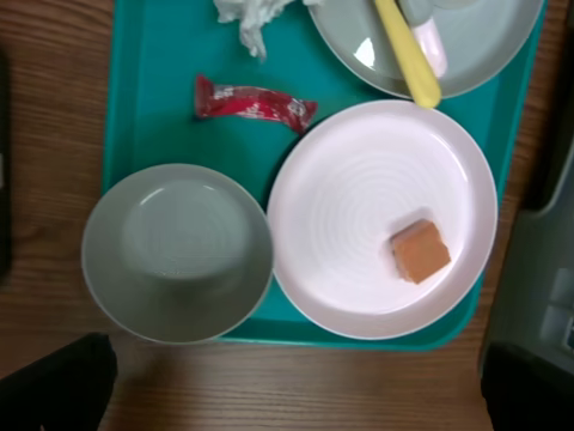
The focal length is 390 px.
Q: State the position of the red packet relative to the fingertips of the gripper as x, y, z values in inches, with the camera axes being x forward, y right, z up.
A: (7.1, -1.2, 4.5)
